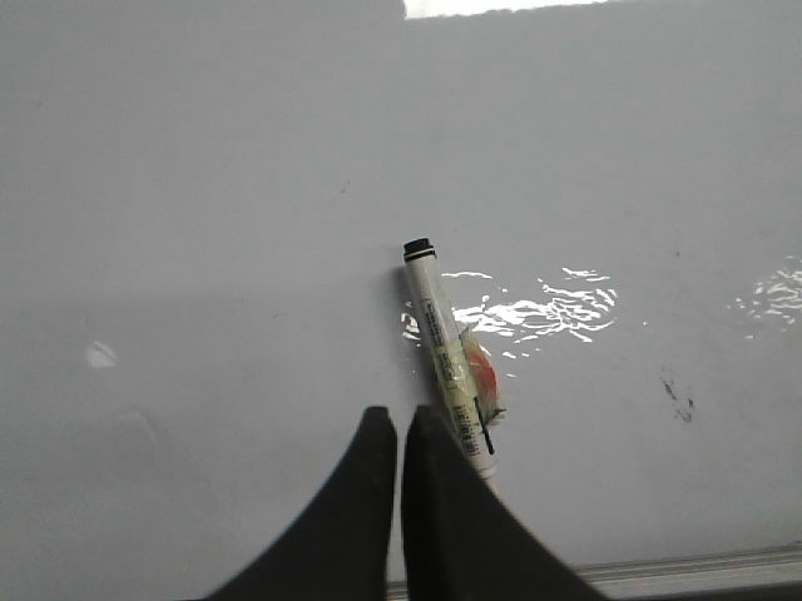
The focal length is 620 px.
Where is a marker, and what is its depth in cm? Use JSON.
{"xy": [430, 301], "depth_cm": 29.6}
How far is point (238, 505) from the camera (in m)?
0.304
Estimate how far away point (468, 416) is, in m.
0.294
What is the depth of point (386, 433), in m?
0.100
